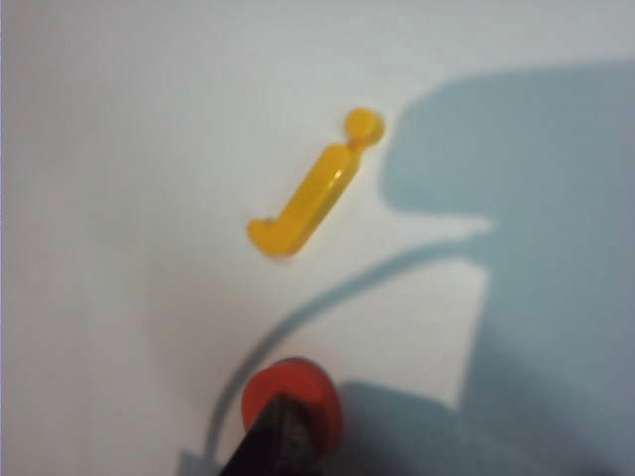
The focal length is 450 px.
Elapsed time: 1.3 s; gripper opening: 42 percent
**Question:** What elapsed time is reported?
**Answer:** The reported elapsed time is 1.3 s.

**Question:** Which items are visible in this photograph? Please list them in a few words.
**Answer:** Yellow J-shaped piece, red-tipped dark gripper, white surface, shadows

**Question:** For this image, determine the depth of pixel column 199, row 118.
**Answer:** It's roughly 122 millimetres from the lens.

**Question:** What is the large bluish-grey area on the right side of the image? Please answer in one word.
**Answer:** Shadow

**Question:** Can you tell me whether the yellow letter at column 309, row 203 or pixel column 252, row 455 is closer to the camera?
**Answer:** Pixel column 252, row 455 is nearer.

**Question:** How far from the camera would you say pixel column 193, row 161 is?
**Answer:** Its depth is about 123 millimetres.

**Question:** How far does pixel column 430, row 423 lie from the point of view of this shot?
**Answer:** About 90 millimetres from the camera.

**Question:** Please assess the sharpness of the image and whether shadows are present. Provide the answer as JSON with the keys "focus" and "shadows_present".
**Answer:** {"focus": "blurry", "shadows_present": true}

